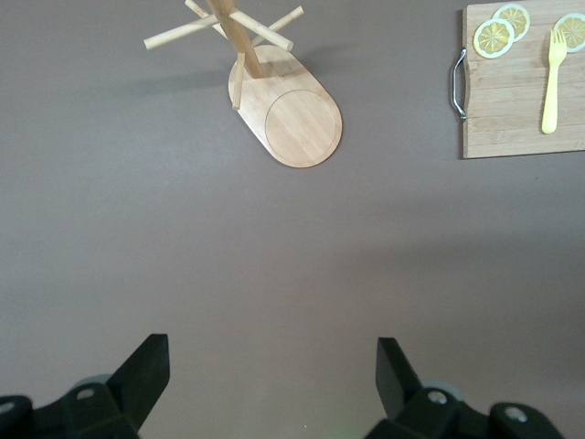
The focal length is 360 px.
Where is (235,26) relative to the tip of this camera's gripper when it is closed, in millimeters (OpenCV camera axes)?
(-59, -289, 240)

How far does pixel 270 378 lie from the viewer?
2.200 ft

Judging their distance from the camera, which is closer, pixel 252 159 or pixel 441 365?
pixel 252 159

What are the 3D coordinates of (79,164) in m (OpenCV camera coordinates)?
(-0.378, -0.104, 0.618)

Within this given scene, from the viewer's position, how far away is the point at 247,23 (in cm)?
37.0

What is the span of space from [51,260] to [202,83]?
422 mm

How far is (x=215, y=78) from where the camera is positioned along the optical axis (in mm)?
593

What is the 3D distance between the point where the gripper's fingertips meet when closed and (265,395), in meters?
0.579

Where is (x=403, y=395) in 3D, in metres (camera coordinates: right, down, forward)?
(0.035, 0.055, 0.113)

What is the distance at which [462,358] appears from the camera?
2.154 feet

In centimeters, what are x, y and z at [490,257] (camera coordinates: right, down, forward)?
(34.8, 6.1, 62.8)

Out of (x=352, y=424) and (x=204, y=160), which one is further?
(x=352, y=424)

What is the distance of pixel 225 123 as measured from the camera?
1.980ft

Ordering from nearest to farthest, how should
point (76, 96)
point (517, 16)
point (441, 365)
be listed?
point (517, 16)
point (76, 96)
point (441, 365)

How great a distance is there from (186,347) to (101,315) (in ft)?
0.562

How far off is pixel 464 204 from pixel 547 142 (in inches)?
6.35

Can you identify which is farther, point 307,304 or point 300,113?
point 307,304

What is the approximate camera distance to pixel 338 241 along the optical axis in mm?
629

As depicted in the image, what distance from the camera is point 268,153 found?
60.9 centimetres

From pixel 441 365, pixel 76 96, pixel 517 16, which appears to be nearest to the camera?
pixel 517 16

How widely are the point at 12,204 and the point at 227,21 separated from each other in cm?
53.1

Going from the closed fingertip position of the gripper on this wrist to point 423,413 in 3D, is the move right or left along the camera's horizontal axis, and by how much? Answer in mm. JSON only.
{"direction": "right", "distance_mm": 46}

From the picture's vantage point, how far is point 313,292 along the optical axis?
0.644m

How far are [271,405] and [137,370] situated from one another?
632 millimetres

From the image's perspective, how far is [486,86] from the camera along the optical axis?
570 mm

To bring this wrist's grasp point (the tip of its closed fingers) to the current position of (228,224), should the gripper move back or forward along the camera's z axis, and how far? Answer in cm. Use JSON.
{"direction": "forward", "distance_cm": 46.4}

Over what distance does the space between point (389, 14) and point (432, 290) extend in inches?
18.73
